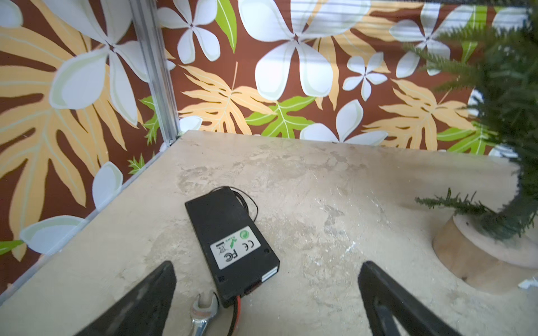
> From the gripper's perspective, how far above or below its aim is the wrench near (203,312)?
10.8cm down
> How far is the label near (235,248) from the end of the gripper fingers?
12.9cm
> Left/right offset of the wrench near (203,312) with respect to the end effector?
6.1cm left
